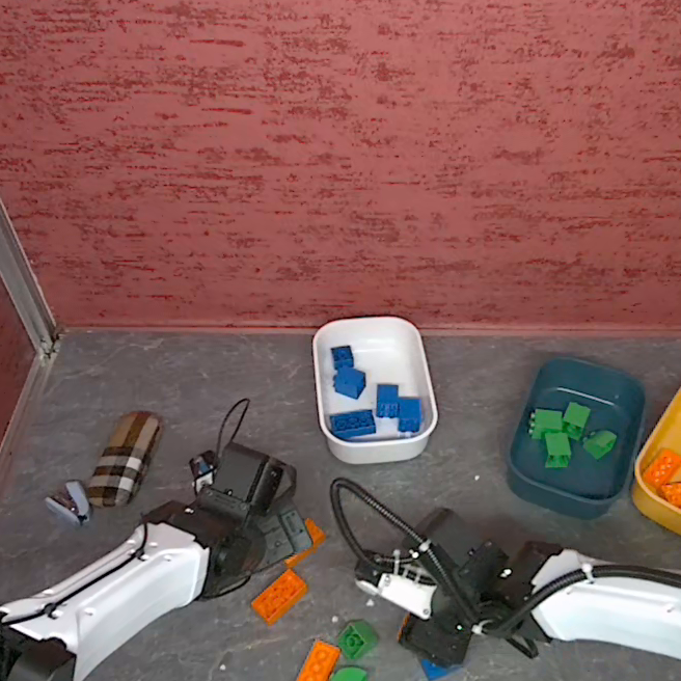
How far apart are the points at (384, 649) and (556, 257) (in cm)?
63.2
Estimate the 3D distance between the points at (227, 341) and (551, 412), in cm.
53.1
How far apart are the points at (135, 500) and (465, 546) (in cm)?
51.6
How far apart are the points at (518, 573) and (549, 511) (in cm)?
37.7
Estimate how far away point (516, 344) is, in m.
1.228
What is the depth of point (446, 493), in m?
1.046
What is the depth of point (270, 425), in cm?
112.8
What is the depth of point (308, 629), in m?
0.926
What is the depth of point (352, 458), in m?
1.052
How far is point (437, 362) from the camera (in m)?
1.202
